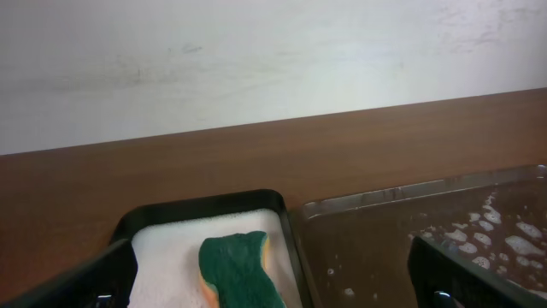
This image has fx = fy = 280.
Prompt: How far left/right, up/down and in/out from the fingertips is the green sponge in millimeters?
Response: 31 mm to the left, then 134 mm down, then 92 mm forward.

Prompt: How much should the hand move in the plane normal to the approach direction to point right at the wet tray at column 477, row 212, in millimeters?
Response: 251 mm to the right, then 142 mm down.

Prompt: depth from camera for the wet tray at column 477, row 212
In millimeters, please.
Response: 340 mm.

